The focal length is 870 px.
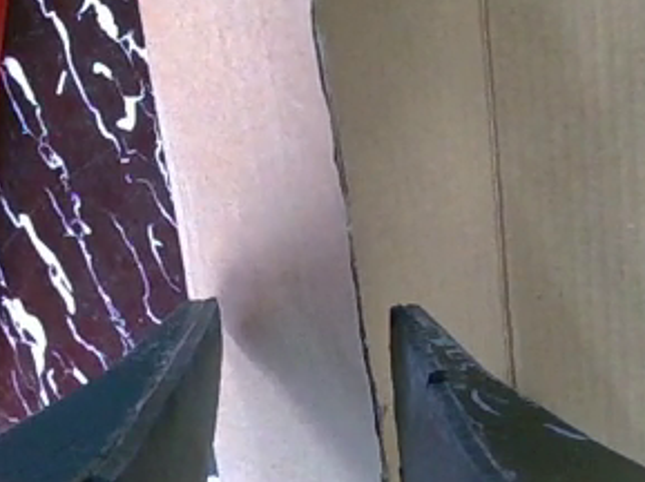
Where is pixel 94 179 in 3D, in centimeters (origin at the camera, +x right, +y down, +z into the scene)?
(-9.1, -2.5, 34.5)

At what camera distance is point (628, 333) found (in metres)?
0.203

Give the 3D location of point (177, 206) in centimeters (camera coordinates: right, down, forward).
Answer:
(-2.6, -0.6, 15.6)

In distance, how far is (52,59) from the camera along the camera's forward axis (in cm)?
34.0

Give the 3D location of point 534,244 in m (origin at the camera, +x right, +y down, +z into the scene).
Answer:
(0.052, 0.001, 0.213)

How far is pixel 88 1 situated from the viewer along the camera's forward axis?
0.312 m

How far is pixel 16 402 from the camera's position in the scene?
46.4 centimetres

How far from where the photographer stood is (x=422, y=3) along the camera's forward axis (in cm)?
18.8

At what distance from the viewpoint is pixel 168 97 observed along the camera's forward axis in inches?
5.77

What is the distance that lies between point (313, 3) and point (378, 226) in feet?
0.273

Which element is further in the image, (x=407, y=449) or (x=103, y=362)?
(x=103, y=362)

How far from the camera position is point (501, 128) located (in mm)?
209

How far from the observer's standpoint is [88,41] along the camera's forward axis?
0.319m

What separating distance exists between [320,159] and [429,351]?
30 mm

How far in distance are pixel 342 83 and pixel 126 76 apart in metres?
0.157

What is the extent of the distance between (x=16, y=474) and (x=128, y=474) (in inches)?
0.49

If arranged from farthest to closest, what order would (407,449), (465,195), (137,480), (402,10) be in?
(465,195) → (402,10) → (407,449) → (137,480)

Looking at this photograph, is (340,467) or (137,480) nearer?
(137,480)

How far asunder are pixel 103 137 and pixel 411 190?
0.174 meters

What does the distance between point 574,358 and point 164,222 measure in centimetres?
16.3

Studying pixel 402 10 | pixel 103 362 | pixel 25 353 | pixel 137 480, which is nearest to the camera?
pixel 137 480

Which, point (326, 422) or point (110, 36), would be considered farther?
point (110, 36)

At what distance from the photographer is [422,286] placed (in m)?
0.202
